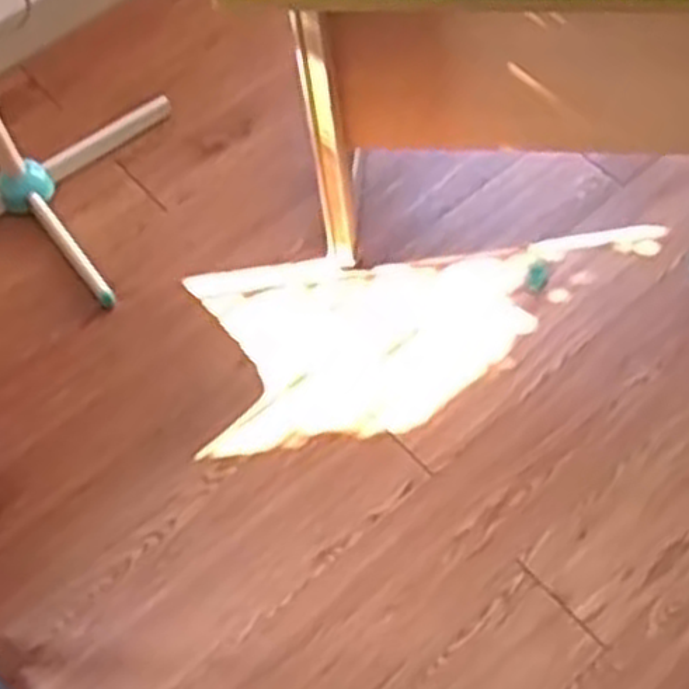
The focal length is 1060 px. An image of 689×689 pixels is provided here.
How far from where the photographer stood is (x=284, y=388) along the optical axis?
1.641 metres

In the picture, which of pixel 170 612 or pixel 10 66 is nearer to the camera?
pixel 170 612

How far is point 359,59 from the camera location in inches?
53.67

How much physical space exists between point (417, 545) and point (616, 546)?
0.911ft

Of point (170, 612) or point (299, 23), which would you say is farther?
point (170, 612)

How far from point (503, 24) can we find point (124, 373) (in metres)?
0.794

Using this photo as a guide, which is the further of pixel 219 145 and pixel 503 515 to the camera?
pixel 219 145

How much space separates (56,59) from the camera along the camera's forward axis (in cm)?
201.4

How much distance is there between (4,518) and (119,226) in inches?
20.61

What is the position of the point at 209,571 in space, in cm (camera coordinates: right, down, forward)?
(-18.9, 32.0, 151.2)

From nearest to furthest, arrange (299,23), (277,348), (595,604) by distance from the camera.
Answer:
(299,23) → (595,604) → (277,348)

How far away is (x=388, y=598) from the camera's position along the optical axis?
146.7 centimetres

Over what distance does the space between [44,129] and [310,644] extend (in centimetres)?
112.3

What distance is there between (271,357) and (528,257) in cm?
44.5

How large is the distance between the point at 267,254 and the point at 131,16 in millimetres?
600

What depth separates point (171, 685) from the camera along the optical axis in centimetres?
142.5

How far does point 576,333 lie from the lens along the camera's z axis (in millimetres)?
1641

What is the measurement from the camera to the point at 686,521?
148.9 centimetres

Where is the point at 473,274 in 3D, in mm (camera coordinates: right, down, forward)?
(208, -113, 1705)

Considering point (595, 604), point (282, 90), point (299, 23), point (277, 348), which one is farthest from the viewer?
point (282, 90)

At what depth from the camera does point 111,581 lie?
4.971ft

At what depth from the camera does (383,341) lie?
1666 millimetres

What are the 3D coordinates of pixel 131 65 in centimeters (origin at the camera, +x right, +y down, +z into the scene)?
(-41.3, -54.2, 205.9)
